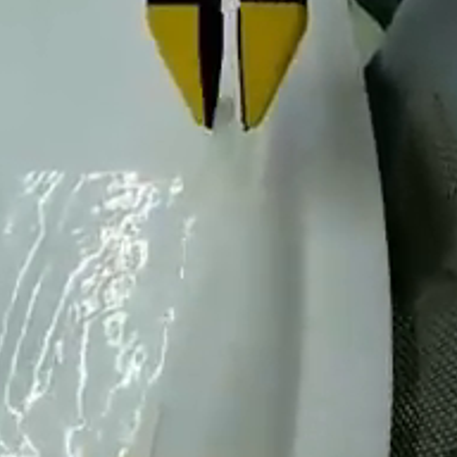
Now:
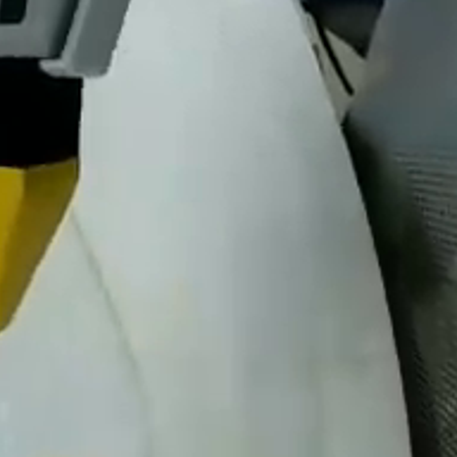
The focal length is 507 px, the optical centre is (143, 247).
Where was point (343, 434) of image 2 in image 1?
[304, 399]
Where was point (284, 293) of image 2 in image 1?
[268, 244]
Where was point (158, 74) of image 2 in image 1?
hidden
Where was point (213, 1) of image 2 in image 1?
out of view
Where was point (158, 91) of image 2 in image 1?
hidden
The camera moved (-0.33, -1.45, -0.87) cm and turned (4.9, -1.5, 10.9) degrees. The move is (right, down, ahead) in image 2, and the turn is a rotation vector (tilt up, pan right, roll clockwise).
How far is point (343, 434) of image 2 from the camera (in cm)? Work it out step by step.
In image 1: (304, 399)
Lens distortion: too large to triangulate
Depth by eye ≈ 17.2 cm
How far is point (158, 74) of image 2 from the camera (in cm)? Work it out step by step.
In image 1: hidden, so can't triangulate
Depth by eye ≈ 36.3 cm
